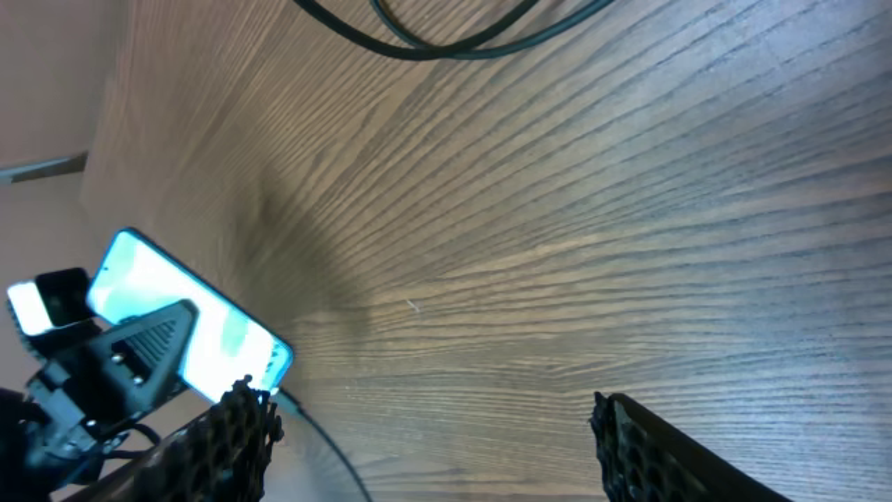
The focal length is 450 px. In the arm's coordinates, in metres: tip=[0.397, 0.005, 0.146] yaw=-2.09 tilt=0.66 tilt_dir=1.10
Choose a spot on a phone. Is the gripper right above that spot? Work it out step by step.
Phone: at (144, 280)
Where the gripper would land: (653, 206)
Offset right in the image ≈ -0.292 m
Offset up in the image ≈ -0.088 m
Image right, in the arm's axes = (cos(yaw), sin(yaw)) = (cos(-2.09), sin(-2.09)) = (-0.496, -0.868)
Image up, in the arm's axes = (-sin(yaw), cos(yaw)) = (0.868, -0.496)
Move = offset right × image right + offset up × image up = -0.292 × (-0.496, -0.868) + (-0.088) × (0.868, -0.496) = (0.068, 0.297) m
Target = tip + move = (0.397, 0.005) + (0.068, 0.297) = (0.465, 0.302) m
Length of the move = √(0.068² + 0.297²) = 0.305 m
Lined up (within 0.02 m)? 0.305 ≥ 0.02, so no
